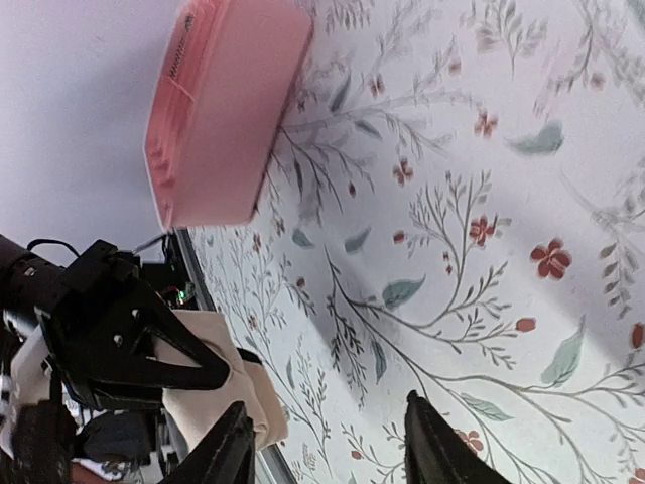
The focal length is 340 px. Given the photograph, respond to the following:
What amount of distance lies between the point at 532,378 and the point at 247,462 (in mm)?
117

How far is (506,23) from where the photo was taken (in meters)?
0.128

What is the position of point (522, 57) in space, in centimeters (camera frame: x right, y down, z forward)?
(9.1, -8.3, 12.4)

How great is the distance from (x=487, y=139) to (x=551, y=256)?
0.061m

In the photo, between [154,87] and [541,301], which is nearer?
[541,301]

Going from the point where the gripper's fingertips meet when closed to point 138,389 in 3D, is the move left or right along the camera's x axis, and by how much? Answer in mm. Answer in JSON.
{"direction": "left", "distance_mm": 108}

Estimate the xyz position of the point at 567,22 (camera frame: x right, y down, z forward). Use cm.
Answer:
(10.7, -9.5, 10.4)

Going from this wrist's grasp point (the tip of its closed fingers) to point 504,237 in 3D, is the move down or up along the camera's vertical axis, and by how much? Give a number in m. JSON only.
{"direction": "up", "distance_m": 0.053}

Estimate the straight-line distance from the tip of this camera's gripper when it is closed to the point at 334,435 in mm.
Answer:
155

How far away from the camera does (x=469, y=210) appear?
0.151 metres

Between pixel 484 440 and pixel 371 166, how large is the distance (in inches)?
6.45

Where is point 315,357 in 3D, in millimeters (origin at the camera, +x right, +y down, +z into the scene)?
(-6, 85, 241)

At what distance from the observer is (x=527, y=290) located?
12.6 centimetres

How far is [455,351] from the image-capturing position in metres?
0.152

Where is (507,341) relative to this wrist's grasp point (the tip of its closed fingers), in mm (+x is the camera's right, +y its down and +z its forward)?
(78, -8, 38)

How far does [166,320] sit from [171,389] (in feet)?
0.130

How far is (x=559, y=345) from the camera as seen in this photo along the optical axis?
11.2cm

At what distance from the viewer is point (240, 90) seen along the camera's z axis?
0.825ft

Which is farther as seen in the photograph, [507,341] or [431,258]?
[431,258]

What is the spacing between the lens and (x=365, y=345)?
0.202 metres

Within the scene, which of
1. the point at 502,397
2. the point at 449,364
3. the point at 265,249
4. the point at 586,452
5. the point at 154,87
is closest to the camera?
the point at 586,452

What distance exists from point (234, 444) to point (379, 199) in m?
0.153

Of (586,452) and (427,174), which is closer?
(586,452)

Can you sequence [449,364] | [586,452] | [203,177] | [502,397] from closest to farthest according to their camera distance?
1. [586,452]
2. [502,397]
3. [449,364]
4. [203,177]

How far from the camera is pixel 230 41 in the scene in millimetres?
224

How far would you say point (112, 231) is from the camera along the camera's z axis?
0.657m

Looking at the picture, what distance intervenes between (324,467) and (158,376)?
0.509ft
